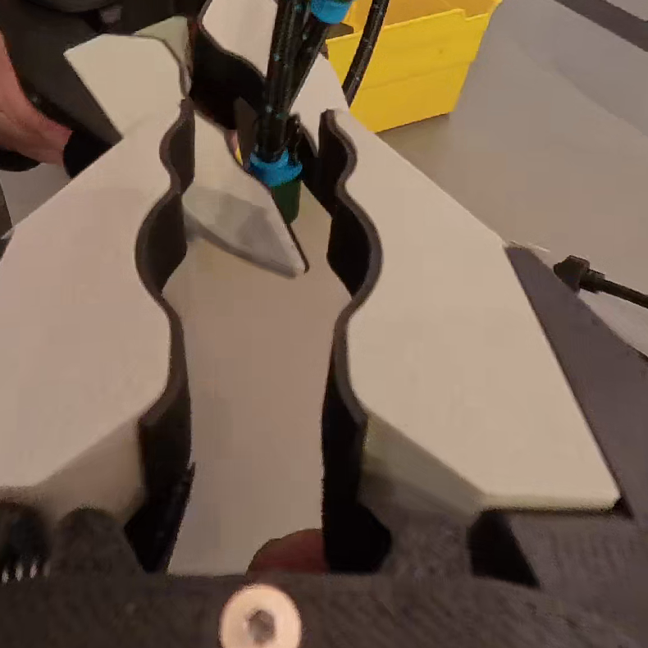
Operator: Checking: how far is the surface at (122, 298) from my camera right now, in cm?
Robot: ~8.3 cm.
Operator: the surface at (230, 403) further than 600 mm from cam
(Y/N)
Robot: N.
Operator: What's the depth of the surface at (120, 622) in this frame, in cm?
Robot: ~5.5 cm.
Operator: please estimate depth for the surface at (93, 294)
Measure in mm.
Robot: ~83 mm.
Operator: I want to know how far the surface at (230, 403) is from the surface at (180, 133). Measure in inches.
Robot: ~10.4 in.
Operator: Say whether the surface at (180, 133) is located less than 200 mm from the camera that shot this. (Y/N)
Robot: Y.
